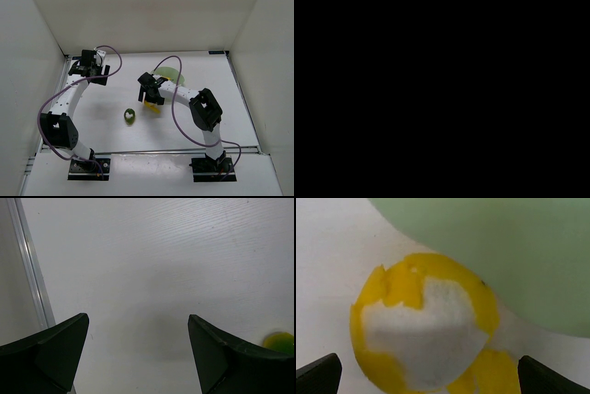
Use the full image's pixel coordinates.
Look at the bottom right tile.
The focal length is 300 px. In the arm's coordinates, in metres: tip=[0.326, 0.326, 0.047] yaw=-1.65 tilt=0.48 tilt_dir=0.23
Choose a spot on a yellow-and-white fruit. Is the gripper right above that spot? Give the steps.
Yellow-and-white fruit: at (422, 328)
Going straight down, the gripper lands at: (428, 362)
Gap right in the picture ≈ 0.002 m
Gap up in the picture ≈ 0.029 m
Picture right, in the arm's axes = (cos(yaw), sin(yaw)) = (cos(-1.65), sin(-1.65)) = (-0.079, -0.997)
Picture up, in the arm's axes = (-sin(yaw), cos(yaw)) = (0.997, -0.079)
Move = gap right × picture right + gap up × picture up = 0.002 × (-0.079, -0.997) + 0.029 × (0.997, -0.079) = (0.029, -0.004) m
New position = tip + move = (0.326, 0.326) + (0.029, -0.004) = (0.355, 0.322) m
Length of the move = √(0.029² + (-0.004)²) = 0.029 m
Lined up (within 0.02 m)? 0.029 ≥ 0.02, so no
